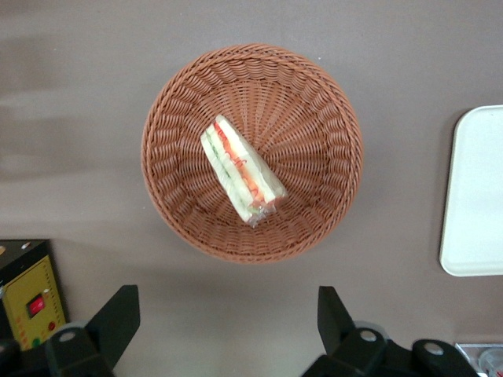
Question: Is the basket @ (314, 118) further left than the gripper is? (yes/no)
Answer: no

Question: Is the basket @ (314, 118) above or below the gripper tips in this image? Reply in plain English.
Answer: In the image, the basket @ (314, 118) is above the gripper tips.

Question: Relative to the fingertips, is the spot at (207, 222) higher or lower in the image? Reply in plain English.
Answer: In the image, the spot at (207, 222) appears higher than the fingertips.

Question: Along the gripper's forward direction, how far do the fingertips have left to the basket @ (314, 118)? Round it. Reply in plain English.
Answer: The remaining forward travel before the fingers are even with the basket @ (314, 118) is 0.28 metres.

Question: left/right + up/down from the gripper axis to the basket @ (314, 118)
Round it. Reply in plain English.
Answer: To center the basket @ (314, 118) on the tool axis, the gripper moves 0.10 metres right and 0.11 metres up.

